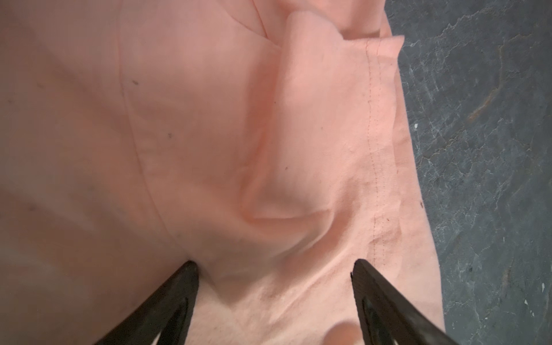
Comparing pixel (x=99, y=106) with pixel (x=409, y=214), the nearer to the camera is pixel (x=99, y=106).
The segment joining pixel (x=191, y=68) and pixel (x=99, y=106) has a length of 4 cm.
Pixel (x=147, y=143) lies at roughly 9 cm from the camera.
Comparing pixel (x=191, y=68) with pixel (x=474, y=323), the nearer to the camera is pixel (x=191, y=68).
